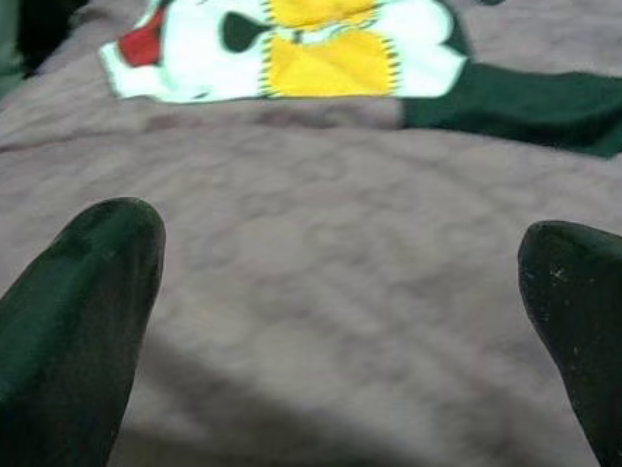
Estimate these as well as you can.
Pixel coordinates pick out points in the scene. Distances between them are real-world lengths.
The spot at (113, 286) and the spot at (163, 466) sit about 8.9 centimeters from each other.
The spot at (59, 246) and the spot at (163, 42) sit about 24.9 centimeters from each other.
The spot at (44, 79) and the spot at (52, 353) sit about 27.1 centimeters from each other.
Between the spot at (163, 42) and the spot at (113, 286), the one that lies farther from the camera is the spot at (163, 42).
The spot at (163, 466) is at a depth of 14.8 centimeters.
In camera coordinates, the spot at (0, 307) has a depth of 6.6 centimeters.
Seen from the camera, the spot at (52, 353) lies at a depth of 6.1 centimeters.
